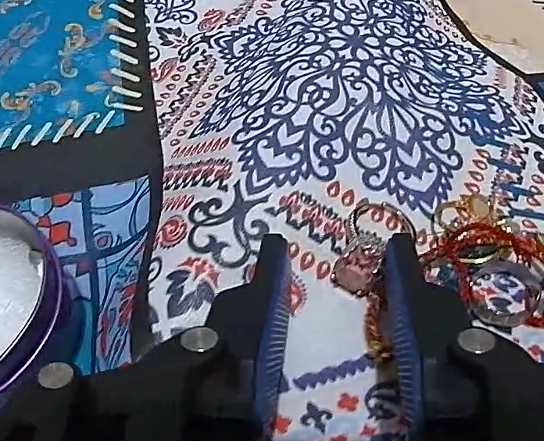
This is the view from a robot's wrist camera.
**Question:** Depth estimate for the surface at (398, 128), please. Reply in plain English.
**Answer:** From the viewpoint of this photo, the surface at (398, 128) is 15.4cm away.

